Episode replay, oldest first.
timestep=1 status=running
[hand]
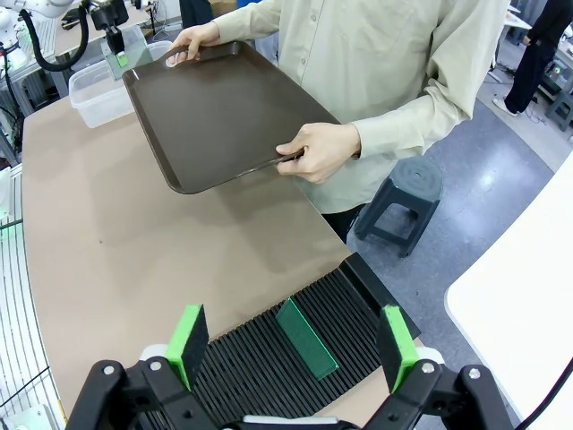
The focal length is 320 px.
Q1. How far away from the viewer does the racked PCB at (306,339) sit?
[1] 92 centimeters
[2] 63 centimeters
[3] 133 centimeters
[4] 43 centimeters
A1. 4

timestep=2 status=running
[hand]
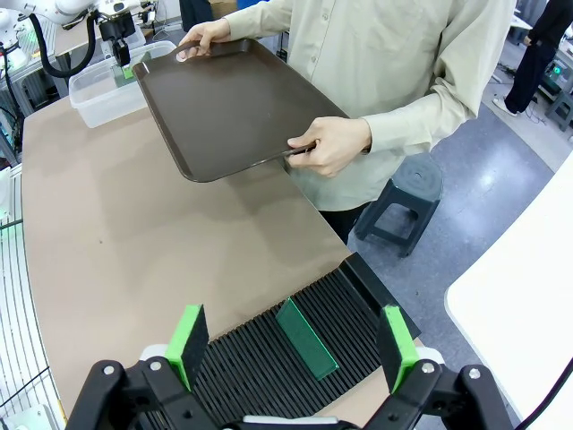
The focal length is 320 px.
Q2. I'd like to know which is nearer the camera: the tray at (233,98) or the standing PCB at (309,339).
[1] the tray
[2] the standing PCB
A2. 2

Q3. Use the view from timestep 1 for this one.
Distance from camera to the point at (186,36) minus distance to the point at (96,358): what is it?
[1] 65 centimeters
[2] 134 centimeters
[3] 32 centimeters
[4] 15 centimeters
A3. 4

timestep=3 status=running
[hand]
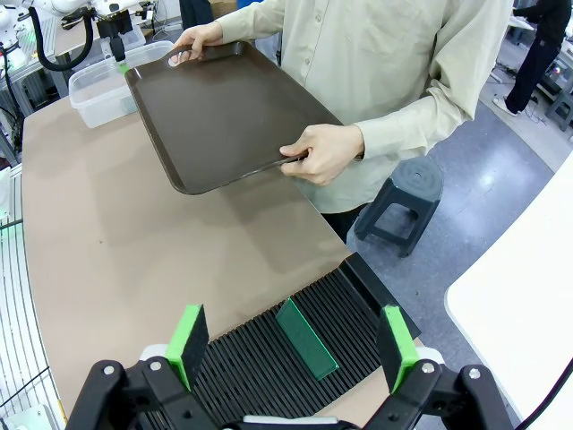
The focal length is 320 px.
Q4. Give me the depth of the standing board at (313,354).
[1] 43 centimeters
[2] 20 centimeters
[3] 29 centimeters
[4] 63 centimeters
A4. 1

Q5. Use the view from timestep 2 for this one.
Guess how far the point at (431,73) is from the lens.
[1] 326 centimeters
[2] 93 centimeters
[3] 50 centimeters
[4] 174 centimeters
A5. 3

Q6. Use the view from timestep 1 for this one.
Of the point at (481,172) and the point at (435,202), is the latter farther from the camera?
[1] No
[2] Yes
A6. 1

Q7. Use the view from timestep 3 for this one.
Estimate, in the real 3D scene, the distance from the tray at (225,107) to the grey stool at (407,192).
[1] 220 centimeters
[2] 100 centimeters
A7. 2

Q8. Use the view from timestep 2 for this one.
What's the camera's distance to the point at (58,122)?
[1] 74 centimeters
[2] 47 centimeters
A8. 1

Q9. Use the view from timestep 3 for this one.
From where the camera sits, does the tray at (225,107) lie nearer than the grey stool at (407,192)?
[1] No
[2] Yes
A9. 2

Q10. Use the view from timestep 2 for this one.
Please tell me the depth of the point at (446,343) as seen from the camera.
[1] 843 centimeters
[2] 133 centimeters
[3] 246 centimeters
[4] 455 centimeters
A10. 2

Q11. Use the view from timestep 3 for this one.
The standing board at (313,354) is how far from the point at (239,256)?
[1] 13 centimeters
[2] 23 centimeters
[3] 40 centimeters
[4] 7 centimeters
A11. 2

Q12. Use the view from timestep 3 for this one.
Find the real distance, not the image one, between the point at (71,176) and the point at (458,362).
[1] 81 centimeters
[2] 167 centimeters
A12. 2

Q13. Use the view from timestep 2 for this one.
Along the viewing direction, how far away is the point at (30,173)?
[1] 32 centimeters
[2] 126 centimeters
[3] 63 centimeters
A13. 3

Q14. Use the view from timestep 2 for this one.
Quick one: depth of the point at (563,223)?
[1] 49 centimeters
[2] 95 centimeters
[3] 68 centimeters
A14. 3

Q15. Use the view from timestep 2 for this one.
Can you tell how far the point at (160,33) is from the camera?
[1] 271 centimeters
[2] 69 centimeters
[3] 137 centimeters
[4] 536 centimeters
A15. 1

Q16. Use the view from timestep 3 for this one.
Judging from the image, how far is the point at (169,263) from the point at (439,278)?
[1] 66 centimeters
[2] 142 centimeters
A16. 2

